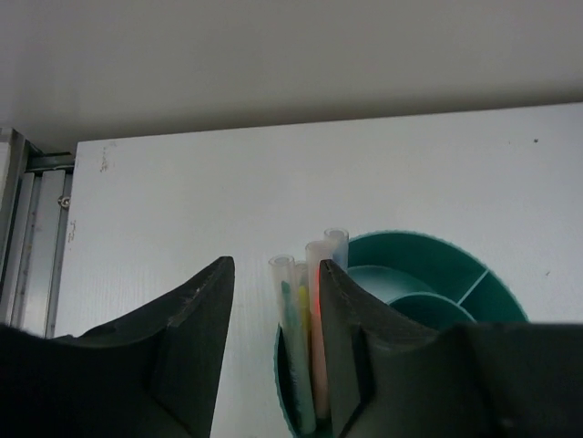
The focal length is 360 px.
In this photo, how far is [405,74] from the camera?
34.2 centimetres

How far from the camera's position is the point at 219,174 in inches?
13.36

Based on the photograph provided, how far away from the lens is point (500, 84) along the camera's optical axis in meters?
0.372

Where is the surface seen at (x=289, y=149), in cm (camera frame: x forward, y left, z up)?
(35.4, -0.2, 7.5)

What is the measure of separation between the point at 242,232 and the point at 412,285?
14.8cm

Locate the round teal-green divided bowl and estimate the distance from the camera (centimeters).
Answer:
(429, 239), 22.0 centimeters

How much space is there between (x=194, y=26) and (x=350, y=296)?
0.830 ft

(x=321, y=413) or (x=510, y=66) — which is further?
(x=510, y=66)

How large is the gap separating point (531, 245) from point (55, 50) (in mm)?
434

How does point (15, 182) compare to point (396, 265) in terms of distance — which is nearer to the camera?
point (396, 265)

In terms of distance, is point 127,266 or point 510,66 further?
point 510,66

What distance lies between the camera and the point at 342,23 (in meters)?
0.279

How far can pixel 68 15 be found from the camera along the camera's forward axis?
0.246m

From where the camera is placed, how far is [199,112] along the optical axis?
35.7 cm

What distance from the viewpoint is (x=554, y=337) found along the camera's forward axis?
33mm

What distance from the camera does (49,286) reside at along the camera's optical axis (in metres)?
0.301

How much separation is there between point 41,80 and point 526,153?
461 millimetres

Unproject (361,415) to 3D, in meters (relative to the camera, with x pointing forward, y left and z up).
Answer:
(0.072, -0.015, -0.039)
